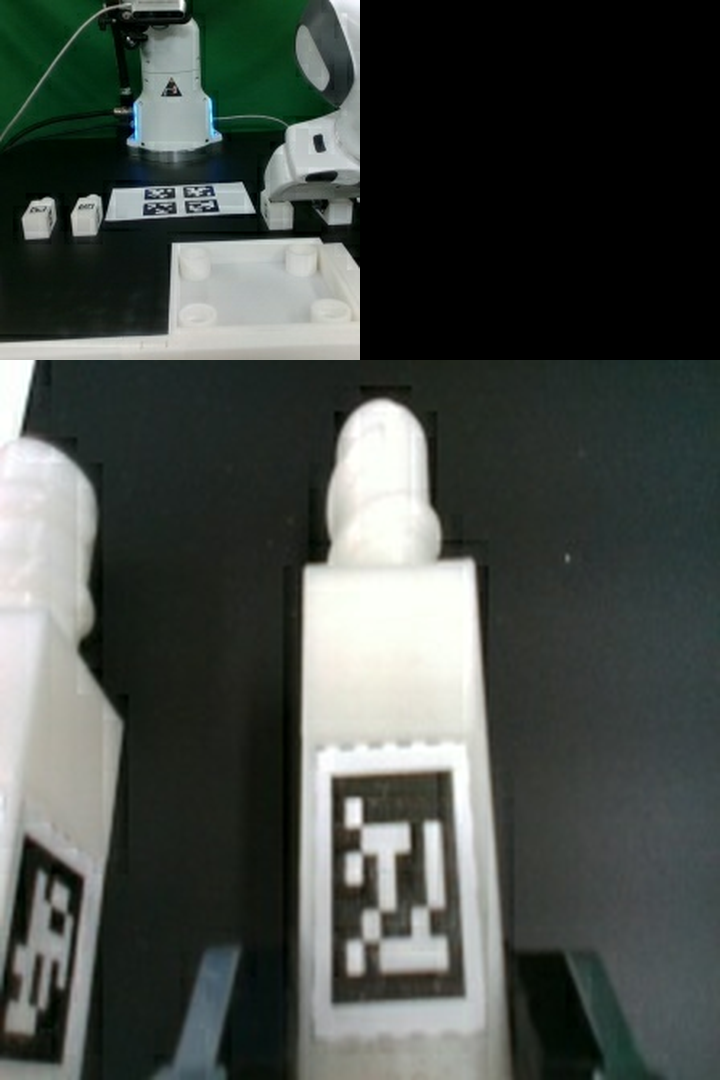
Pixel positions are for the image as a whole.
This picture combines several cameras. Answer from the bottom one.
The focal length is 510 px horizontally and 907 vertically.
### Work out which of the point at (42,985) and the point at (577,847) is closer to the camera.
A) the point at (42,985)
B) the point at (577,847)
A

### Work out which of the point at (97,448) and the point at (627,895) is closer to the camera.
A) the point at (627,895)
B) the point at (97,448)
A

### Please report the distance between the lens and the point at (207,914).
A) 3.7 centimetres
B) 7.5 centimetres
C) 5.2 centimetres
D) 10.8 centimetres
D

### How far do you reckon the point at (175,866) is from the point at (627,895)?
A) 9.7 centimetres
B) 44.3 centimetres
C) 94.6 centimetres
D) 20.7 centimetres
A

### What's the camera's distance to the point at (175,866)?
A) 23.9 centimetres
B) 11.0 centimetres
B

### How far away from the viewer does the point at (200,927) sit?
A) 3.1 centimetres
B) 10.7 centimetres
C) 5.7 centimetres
B

